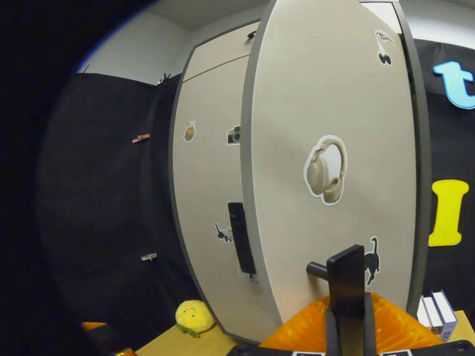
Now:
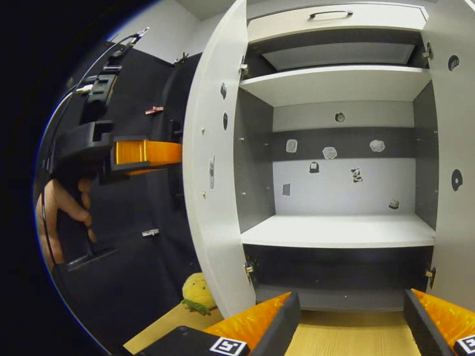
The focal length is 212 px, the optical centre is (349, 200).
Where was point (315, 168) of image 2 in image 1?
hidden
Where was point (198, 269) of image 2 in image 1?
[193, 295]
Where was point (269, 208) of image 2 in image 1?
hidden
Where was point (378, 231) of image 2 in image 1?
hidden
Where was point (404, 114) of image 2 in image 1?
hidden
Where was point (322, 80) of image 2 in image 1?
hidden
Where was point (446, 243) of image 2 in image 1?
hidden
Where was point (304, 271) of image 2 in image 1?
hidden
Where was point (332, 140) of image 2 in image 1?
hidden
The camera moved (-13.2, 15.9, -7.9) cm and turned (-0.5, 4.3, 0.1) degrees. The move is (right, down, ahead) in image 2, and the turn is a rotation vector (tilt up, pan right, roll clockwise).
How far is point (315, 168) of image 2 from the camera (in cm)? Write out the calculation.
Same point in image 1: hidden, so can't triangulate
Depth by eye ≈ 72.8 cm
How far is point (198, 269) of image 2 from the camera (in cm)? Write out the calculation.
Same point in image 1: (193, 295)
Lens distortion: too large to triangulate
Depth by eye ≈ 93.4 cm
